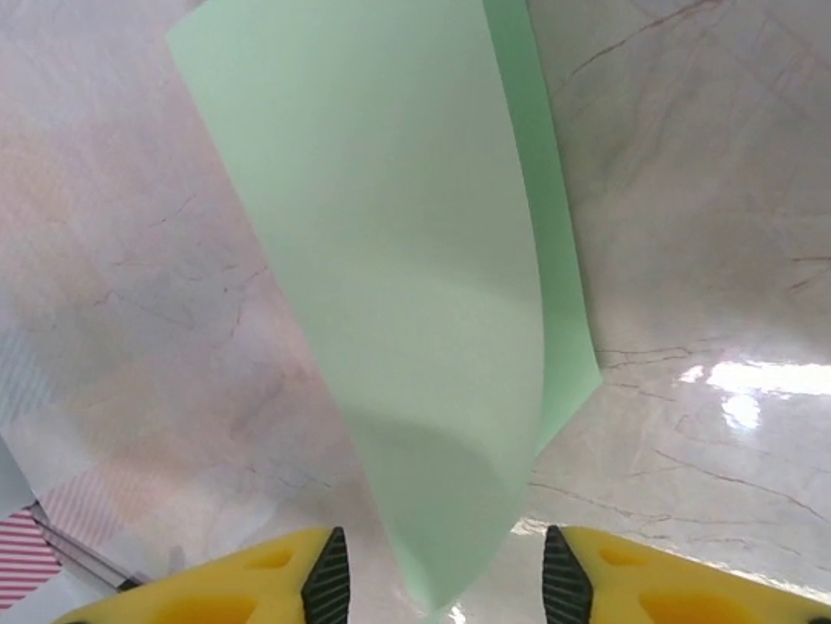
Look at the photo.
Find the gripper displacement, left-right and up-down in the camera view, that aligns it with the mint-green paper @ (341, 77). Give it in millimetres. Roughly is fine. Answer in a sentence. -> In the plane normal to the approach direction, the tool must move to align with the mint-green paper @ (341, 77) by 23 millimeters to the left and 64 millimeters up.
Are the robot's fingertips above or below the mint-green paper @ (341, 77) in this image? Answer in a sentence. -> The robot's fingertips appear below the mint-green paper @ (341, 77) in the image.
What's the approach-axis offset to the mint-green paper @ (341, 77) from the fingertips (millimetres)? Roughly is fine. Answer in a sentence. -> Projected onto the approach axis, the distance from the fingertips to the mint-green paper @ (341, 77) comes to 77 millimeters.
